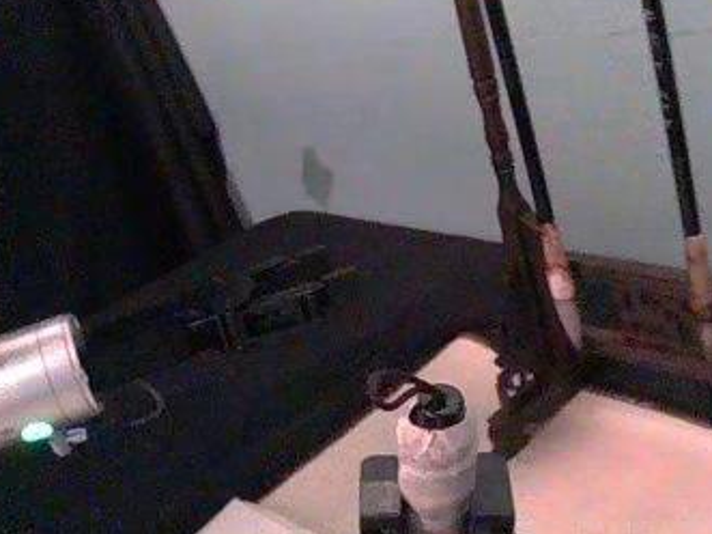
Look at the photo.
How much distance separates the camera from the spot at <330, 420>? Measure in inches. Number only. 22.9
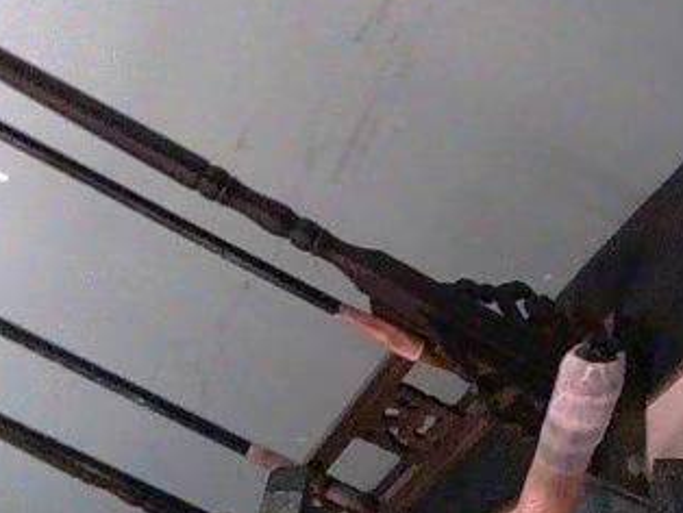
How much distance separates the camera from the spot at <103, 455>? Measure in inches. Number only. 33.5
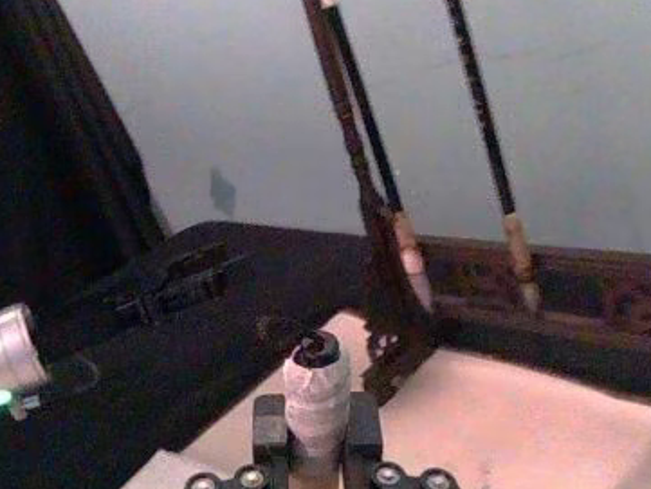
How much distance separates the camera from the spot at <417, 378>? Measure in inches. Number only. 20.8
